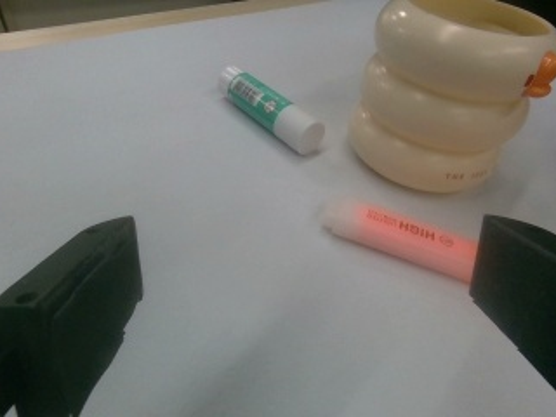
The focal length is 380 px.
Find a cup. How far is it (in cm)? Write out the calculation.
Location: (449, 96)
Edges: (365, 71), (528, 115)
Apparent size = sqrt((528 - 365)**2 + (115 - 71)**2) = 169 px
Real size ~ 9.5 cm
Depth = focal length * real size / apparent size = 380 * 9.5 / 169 = 21.4 cm
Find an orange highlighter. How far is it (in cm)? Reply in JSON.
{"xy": [400, 237], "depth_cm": 19.6}
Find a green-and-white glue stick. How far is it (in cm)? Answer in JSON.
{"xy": [270, 108], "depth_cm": 26.2}
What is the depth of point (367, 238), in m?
0.199
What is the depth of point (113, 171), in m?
0.227
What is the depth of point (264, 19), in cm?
45.2
